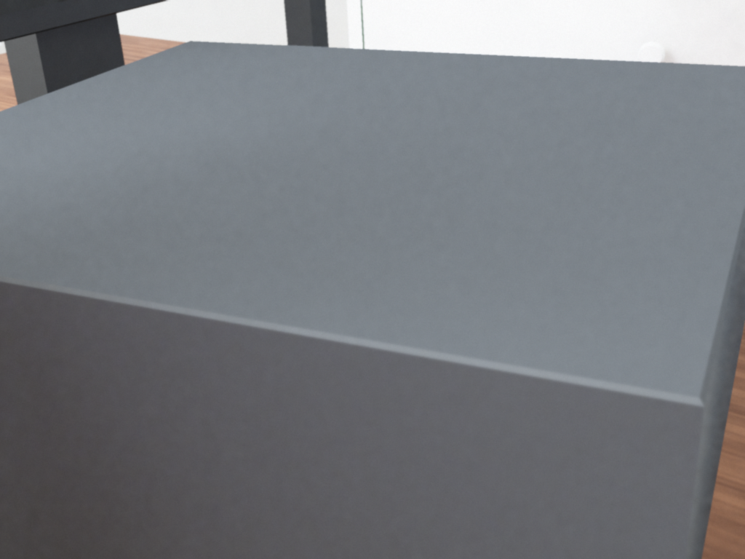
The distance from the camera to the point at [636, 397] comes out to 13.5cm.
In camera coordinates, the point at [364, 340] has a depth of 15.2cm.
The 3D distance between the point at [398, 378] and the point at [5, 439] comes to 9.8cm.
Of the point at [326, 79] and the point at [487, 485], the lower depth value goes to the point at [487, 485].
